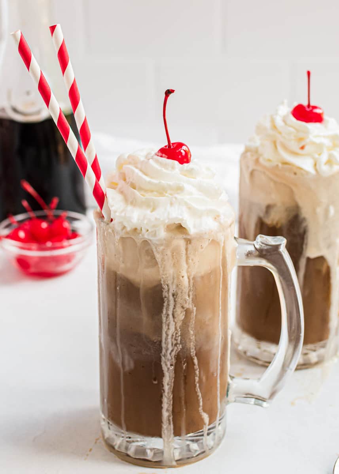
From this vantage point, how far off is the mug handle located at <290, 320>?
About 61.2 cm
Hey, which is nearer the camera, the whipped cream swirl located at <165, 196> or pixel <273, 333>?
The whipped cream swirl located at <165, 196>
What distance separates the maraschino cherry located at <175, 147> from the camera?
About 58.7 cm
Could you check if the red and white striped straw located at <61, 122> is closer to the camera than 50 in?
Yes
